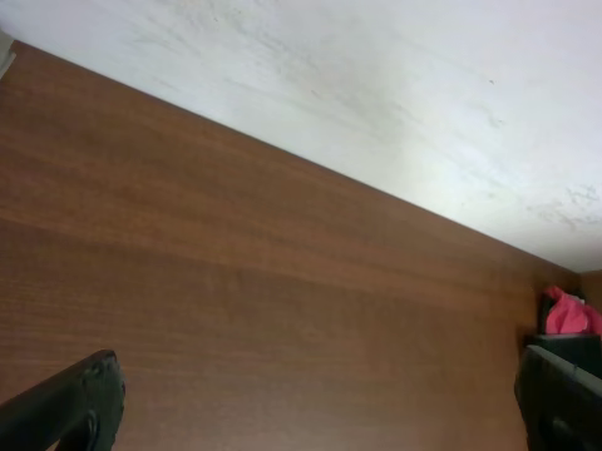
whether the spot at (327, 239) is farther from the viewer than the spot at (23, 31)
Yes
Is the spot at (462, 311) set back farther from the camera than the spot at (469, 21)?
Yes
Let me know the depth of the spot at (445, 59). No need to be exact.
339 millimetres
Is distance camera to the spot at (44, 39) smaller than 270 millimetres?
No
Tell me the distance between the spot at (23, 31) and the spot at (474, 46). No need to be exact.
369 millimetres
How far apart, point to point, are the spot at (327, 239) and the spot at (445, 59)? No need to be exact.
244 millimetres
